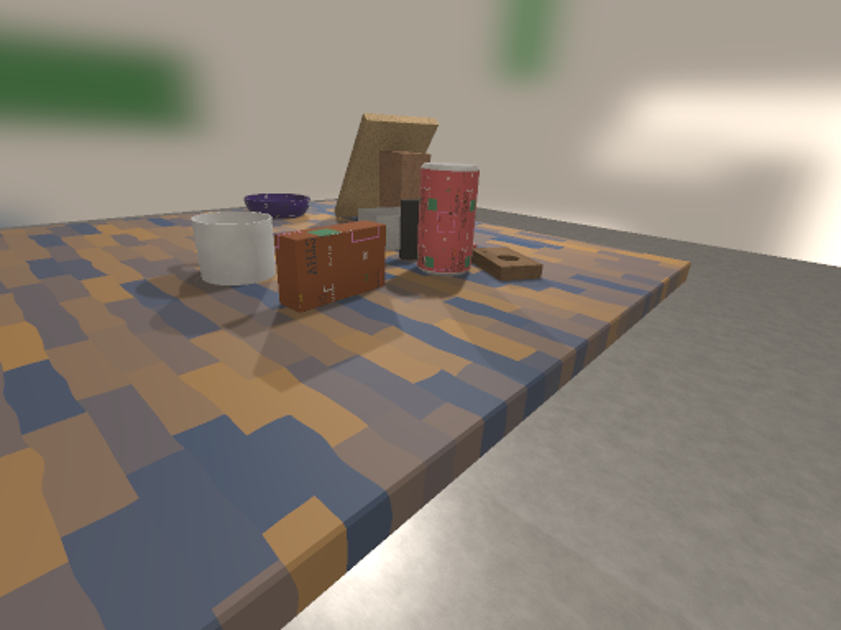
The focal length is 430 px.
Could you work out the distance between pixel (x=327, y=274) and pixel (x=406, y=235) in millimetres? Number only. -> 178
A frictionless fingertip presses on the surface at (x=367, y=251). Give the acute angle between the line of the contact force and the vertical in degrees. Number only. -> 90
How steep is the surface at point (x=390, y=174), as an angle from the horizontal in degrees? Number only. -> 90
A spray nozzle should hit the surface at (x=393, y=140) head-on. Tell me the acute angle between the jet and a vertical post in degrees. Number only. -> 51
